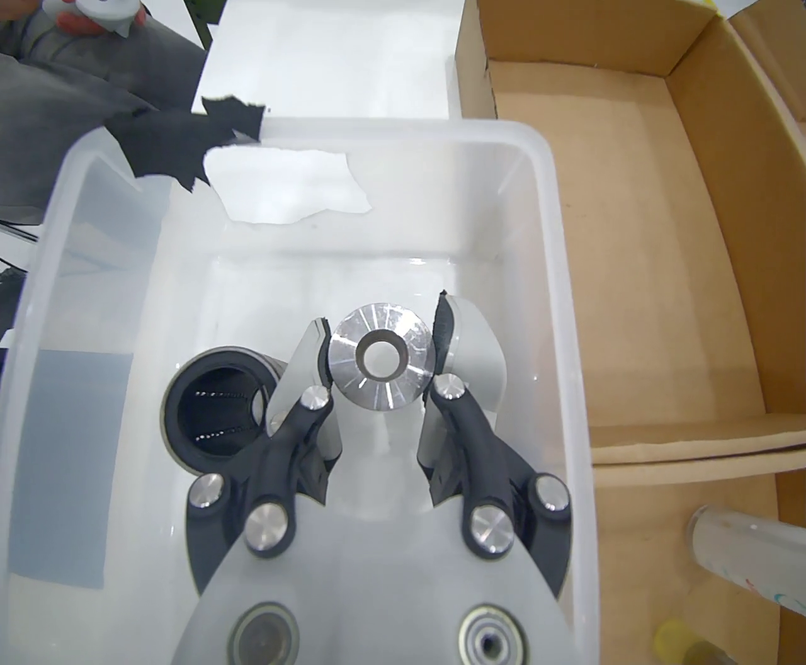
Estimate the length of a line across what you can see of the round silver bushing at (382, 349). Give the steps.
Physical span ~ 4.0 cm
Endpoints: (372, 410), (390, 303)
Span in pixels = sqrt((390 - 372)**2 + (410 - 303)**2) = 109 px
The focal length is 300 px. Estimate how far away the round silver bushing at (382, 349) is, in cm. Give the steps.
Depth = focal length * physical span / span in pixels = 300 * 4.0 / 109 = 11.0 cm
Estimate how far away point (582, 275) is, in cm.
20.5
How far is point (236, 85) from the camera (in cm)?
24.8
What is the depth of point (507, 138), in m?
0.12
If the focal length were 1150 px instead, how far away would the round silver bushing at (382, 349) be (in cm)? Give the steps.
Depth = focal length * physical span / span in pixels = 1150 * 4.0 / 109 = 42.2 cm
